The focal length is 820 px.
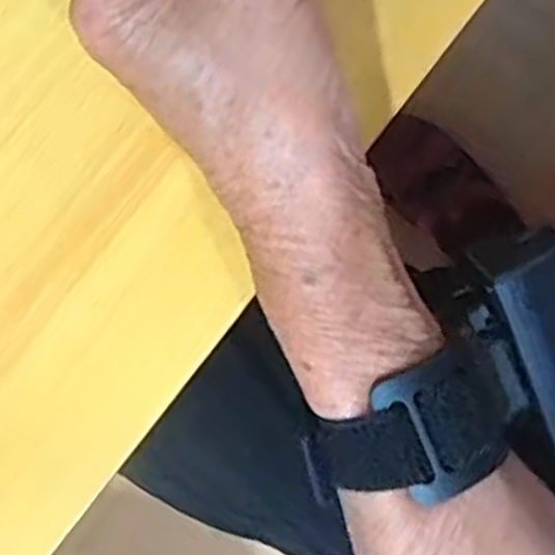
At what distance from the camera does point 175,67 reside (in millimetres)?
208

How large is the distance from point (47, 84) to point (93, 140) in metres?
0.03

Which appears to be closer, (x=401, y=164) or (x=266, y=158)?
(x=266, y=158)

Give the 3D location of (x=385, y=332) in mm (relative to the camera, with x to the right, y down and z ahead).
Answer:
(29, 14, 226)

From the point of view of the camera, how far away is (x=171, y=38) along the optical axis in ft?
0.68

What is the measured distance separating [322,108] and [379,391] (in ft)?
0.25

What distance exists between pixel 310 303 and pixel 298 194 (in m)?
0.03

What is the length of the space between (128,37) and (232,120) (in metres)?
0.04

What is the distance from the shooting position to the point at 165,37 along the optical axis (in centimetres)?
20.7

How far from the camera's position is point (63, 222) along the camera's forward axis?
271 mm

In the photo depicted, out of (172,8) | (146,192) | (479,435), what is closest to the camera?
(172,8)

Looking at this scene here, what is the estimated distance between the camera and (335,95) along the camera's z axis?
0.22 meters

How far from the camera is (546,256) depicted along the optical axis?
247mm

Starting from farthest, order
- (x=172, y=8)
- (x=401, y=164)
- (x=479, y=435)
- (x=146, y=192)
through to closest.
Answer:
(x=401, y=164) → (x=146, y=192) → (x=479, y=435) → (x=172, y=8)

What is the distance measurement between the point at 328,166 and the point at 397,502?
9.1 cm

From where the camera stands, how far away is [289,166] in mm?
210

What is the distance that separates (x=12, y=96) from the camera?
27.2 cm

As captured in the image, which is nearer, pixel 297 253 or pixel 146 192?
pixel 297 253

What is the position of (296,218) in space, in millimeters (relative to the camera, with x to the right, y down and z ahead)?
(5, -16, 214)

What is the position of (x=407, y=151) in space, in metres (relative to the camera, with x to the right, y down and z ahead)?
(0.116, -0.113, 0.727)

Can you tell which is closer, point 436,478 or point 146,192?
point 436,478

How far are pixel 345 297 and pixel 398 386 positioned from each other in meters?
0.03

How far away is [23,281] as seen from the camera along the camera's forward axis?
271mm
